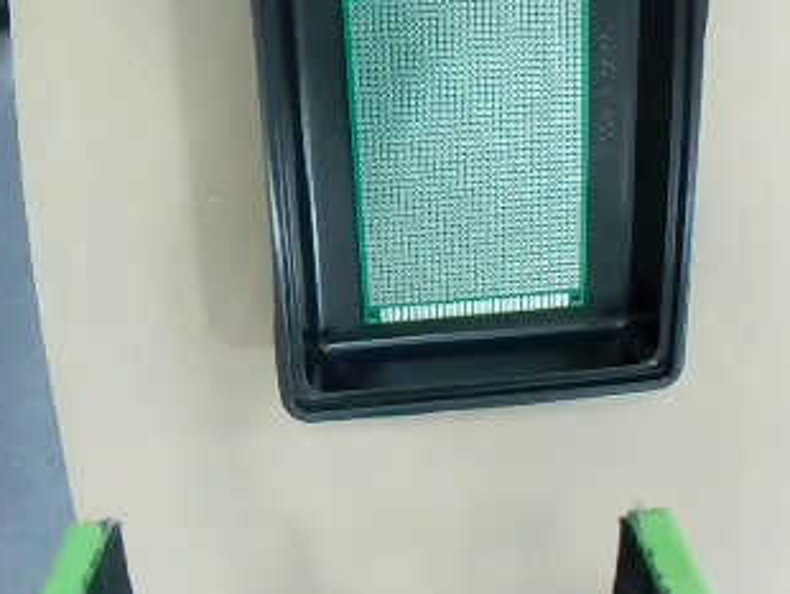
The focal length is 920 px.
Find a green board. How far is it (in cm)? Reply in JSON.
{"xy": [465, 62], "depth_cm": 29.0}
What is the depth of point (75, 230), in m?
0.31
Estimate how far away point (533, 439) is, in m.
0.35
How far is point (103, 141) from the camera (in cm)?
29.5
